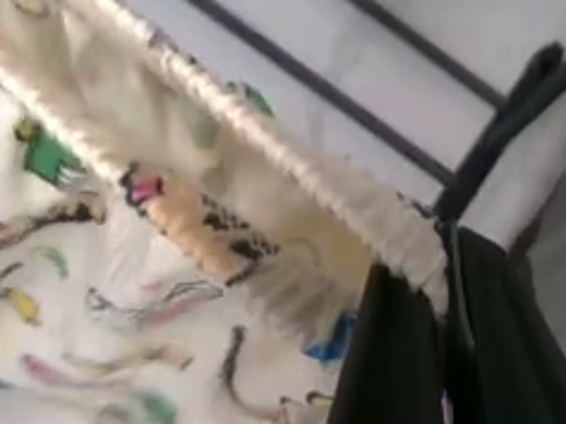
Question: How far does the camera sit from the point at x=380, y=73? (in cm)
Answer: Approximately 103.0 cm

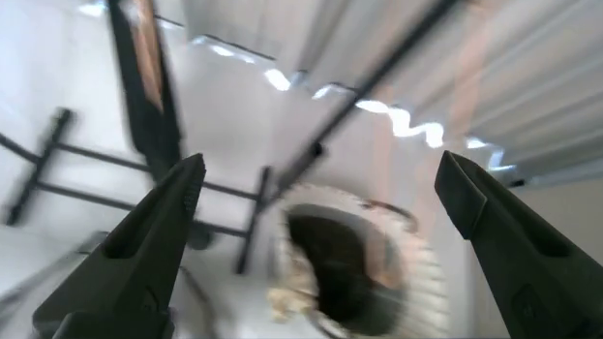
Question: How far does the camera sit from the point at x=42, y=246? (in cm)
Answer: Approximately 94.4 cm

